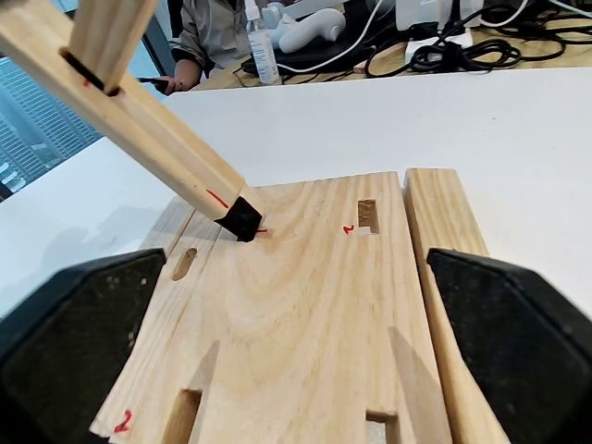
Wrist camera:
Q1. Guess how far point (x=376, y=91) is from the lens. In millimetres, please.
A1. 399

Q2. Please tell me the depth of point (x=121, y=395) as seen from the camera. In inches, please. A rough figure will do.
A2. 6

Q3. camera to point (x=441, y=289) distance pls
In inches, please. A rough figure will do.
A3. 3

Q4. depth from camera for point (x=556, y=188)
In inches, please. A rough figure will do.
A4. 8

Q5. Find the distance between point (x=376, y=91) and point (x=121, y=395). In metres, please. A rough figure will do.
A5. 0.44

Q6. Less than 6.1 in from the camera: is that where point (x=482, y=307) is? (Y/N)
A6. Y

